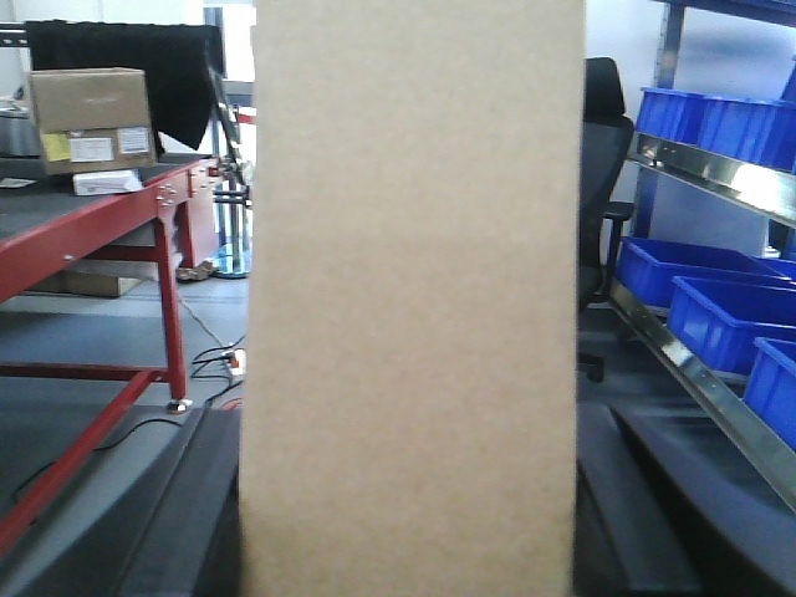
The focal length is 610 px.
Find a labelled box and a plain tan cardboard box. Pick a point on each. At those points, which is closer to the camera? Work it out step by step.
Labelled box: pixel (91, 118), depth ≈ 165.8 cm
Plain tan cardboard box: pixel (416, 299), depth ≈ 8.0 cm
Comparison: 8.0 < 165.8
Closer to the camera: plain tan cardboard box
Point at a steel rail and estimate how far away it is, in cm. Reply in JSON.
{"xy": [678, 361], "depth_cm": 187.3}
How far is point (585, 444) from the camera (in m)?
0.087
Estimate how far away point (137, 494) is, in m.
0.078
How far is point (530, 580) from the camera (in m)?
0.080
